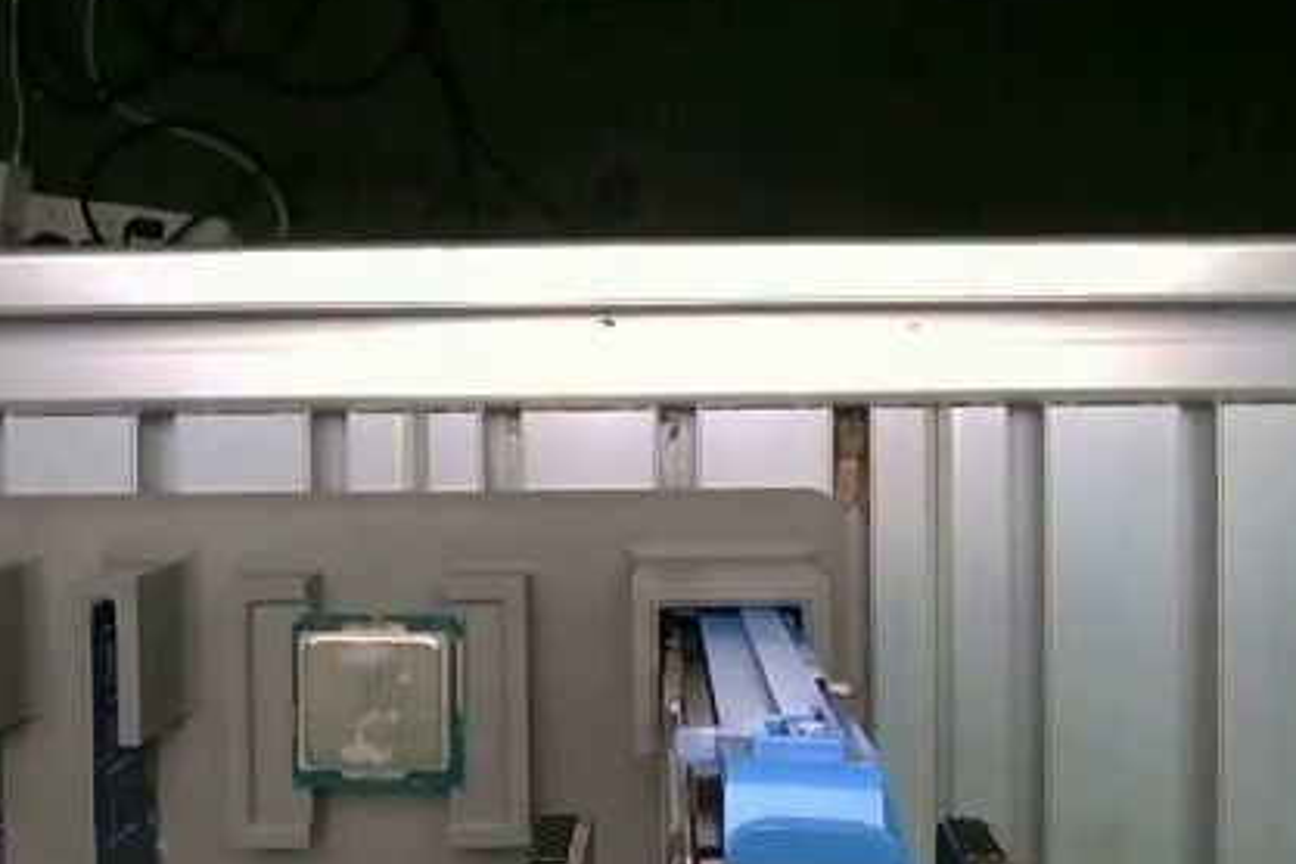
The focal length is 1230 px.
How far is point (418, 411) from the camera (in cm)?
28.1
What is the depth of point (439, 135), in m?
1.10
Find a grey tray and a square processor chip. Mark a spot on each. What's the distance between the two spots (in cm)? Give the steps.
Grey tray: pixel (536, 545), depth ≈ 27.2 cm
Square processor chip: pixel (377, 707), depth ≈ 26.0 cm
Offset in the image plane ≈ 4.6 cm
Depth offset = 27.2 − 26.0 = 1.2 cm
Straight-line distance = √(offset in the image plane² + depth offset²) = √(4.6² + 1.2²) = 4.8 cm
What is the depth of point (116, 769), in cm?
25.3
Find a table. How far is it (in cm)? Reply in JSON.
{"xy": [1247, 567], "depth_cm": 28.2}
